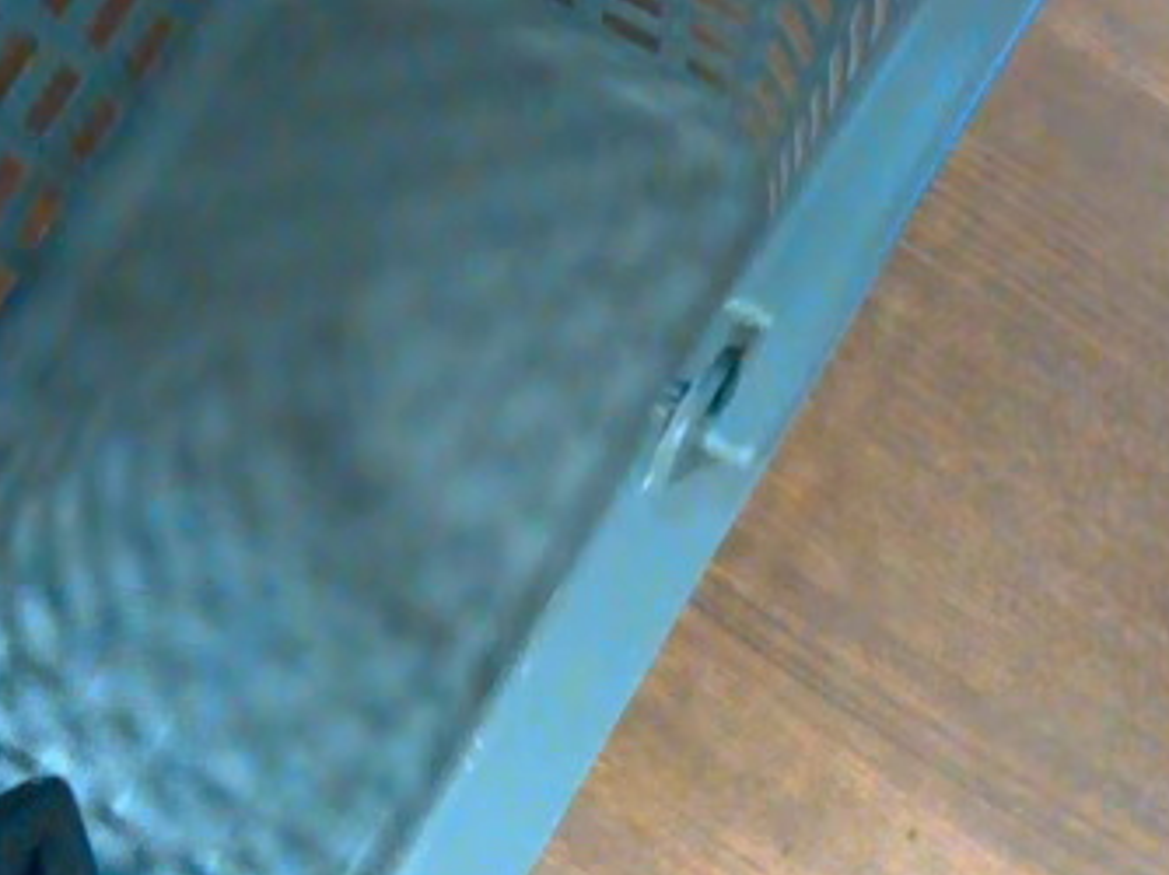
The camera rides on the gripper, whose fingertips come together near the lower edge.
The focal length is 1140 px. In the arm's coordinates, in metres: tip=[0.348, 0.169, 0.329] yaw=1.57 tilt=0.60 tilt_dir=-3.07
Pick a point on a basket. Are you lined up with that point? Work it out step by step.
Basket: at (229, 187)
Going straight down, the gripper lands at: (697, 653)
Offset right in the picture ≈ -0.176 m
Offset up in the picture ≈ 0.171 m
Picture right, in the arm's axes = (cos(yaw), sin(yaw)) = (cos(1.57), sin(1.57)) = (0.001, 1.000)
Picture up, in the arm's axes = (-sin(yaw), cos(yaw)) = (-1.000, 0.001)
Move = offset right · picture right + offset up · picture up = -0.176 · (0.001, 1.000) + 0.171 · (-1.000, 0.001) = (-0.171, -0.176) m
New position = tip + move = (0.348, 0.169) + (-0.171, -0.176) = (0.177, -0.007) m
Distance to move = √((-0.171)² + (-0.176)²) = 0.245 m
Lined up (within 0.02 m)? 0.245 ≥ 0.02, so no
